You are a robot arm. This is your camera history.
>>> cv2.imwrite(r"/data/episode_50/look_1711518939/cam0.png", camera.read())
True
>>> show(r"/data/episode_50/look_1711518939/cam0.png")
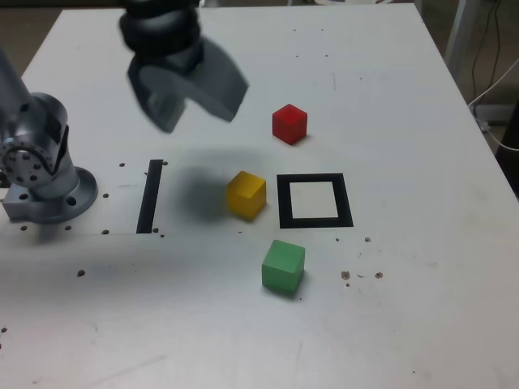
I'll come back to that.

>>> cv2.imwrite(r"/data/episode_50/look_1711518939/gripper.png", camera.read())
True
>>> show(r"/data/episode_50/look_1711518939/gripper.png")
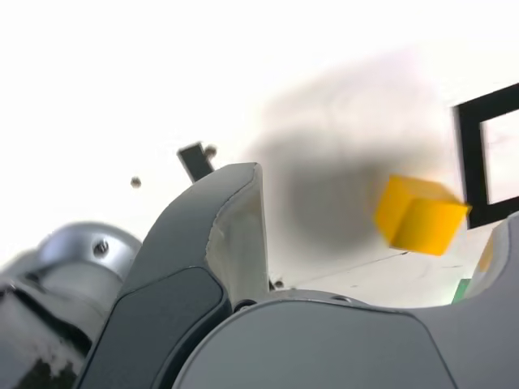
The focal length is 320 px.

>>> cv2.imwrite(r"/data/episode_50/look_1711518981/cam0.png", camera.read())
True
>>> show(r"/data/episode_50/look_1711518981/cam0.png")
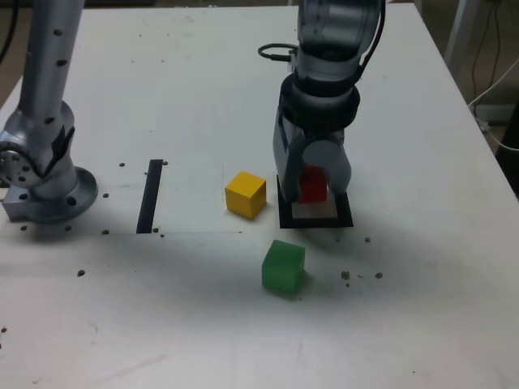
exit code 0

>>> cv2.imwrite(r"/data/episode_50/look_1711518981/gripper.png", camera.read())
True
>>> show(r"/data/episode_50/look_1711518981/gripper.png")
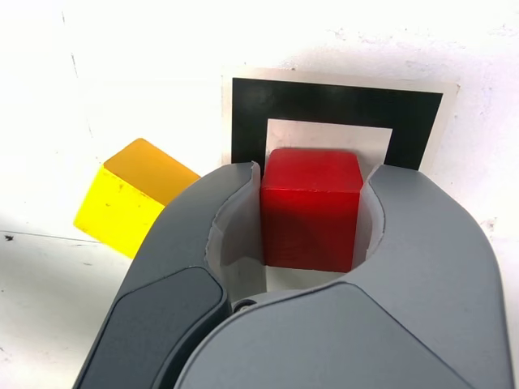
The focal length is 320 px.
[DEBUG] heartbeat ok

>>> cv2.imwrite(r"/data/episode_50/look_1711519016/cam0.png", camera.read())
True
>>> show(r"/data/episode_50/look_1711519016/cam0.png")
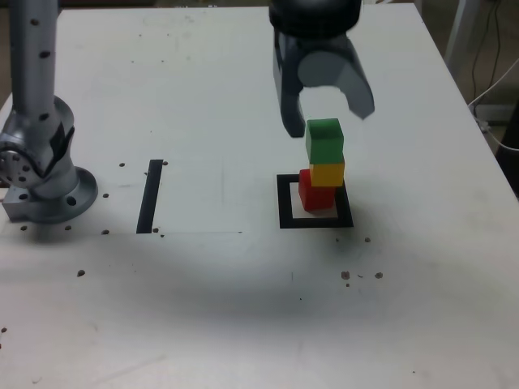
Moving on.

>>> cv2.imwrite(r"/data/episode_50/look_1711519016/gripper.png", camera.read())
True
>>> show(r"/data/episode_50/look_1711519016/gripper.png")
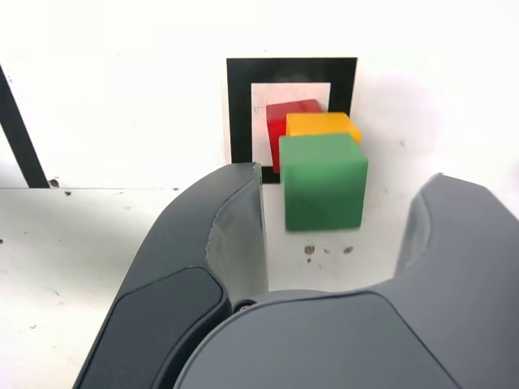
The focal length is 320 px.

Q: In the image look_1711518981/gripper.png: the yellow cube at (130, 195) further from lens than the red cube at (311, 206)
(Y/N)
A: Y.
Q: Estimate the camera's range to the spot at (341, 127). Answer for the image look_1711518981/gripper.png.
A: Roughly 0.156 meters.
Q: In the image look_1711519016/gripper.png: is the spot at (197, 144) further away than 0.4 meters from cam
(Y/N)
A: N.
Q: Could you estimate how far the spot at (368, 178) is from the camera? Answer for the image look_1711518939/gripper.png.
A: Roughly 0.238 meters.
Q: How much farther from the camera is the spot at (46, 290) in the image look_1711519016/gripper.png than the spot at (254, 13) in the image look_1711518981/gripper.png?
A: 0.223 meters.
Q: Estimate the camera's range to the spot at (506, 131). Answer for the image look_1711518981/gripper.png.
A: Roughly 0.149 meters.
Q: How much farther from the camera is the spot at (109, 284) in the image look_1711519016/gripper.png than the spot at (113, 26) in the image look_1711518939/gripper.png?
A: 0.159 meters.
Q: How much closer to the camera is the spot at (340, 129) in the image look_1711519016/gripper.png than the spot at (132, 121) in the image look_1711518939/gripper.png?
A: 0.035 meters.
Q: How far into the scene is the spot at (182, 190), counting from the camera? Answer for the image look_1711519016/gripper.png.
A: Roughly 0.291 meters.
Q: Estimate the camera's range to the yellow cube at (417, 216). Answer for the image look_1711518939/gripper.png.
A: Roughly 0.206 meters.
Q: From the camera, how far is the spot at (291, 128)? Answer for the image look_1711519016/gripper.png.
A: Roughly 0.190 meters.
